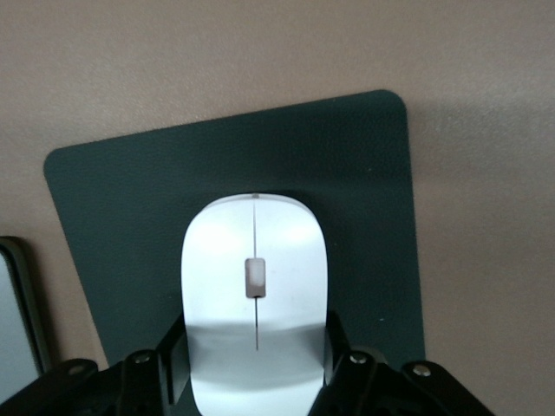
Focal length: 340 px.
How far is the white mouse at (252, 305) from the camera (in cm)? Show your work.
Real size ≈ 5.8 cm
Endpoints: (183, 305), (326, 305)
Size in the image = 326 - 183 = 143 px
Depth = focal length × real size / size in the image = 340 × 5.8 / 143 = 13.8 cm
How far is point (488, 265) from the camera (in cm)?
15.8
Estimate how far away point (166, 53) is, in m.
0.14
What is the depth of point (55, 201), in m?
0.15
